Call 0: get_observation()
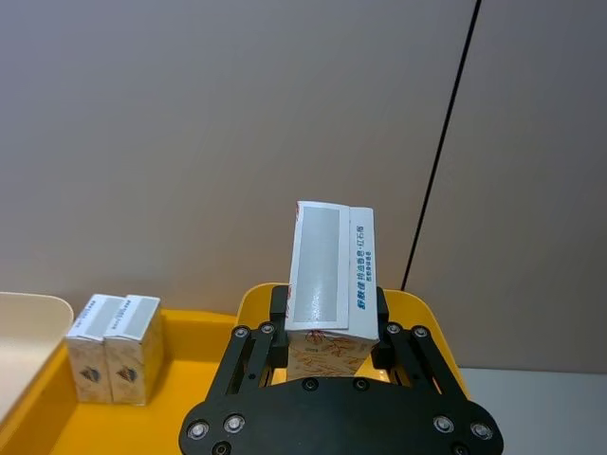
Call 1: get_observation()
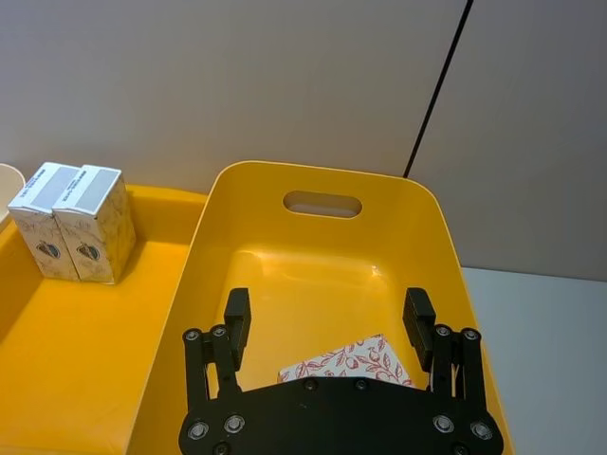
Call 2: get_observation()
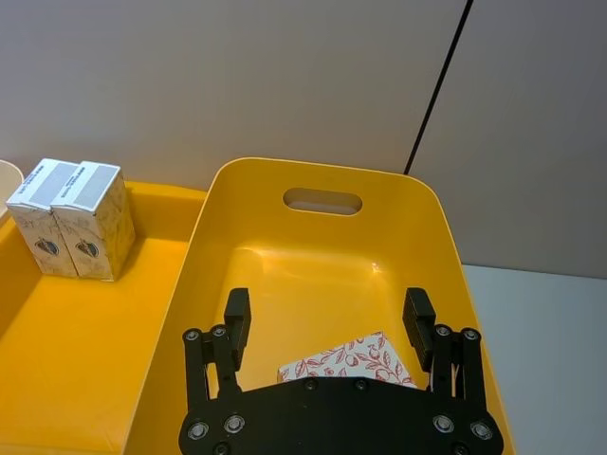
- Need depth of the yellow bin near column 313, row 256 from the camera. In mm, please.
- 421 mm
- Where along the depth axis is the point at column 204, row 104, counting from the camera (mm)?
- 315 mm
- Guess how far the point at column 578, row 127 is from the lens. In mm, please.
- 312 mm
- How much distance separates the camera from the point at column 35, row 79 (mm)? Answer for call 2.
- 306 mm
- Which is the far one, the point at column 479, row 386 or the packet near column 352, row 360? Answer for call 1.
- The packet near column 352, row 360
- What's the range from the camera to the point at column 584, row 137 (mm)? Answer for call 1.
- 318 mm
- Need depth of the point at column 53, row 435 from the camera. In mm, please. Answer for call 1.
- 281 mm
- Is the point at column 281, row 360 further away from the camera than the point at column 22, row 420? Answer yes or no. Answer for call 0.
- No
